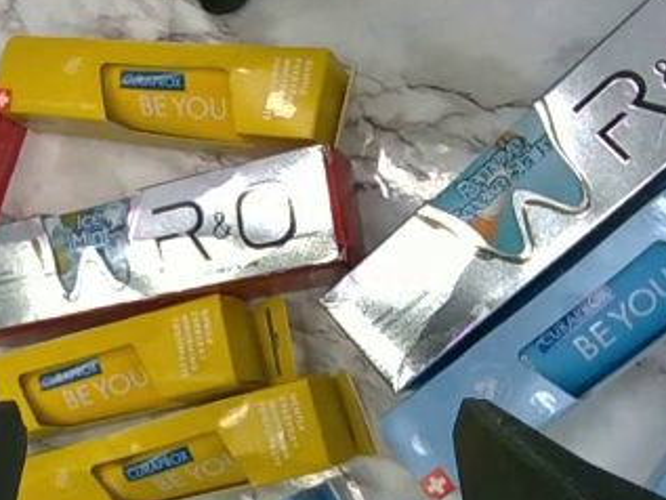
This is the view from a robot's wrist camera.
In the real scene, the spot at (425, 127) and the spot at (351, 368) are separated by 104 millimeters, point to point.
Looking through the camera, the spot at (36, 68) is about 366 millimeters away.
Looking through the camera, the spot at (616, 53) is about 289 millimeters away.
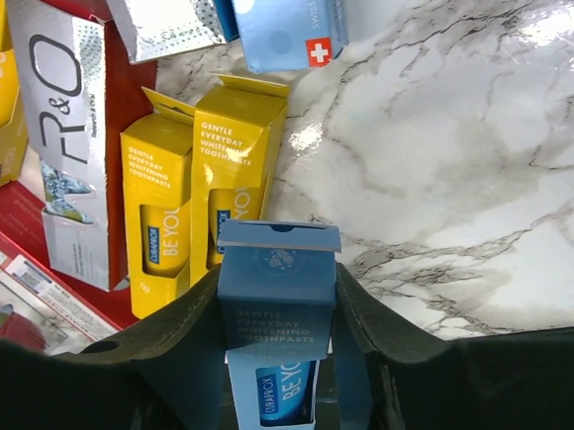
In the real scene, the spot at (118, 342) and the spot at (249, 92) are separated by 145 millimeters, point to point.
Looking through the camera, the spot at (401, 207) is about 217 millimeters away.
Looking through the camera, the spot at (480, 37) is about 159 millimeters away.
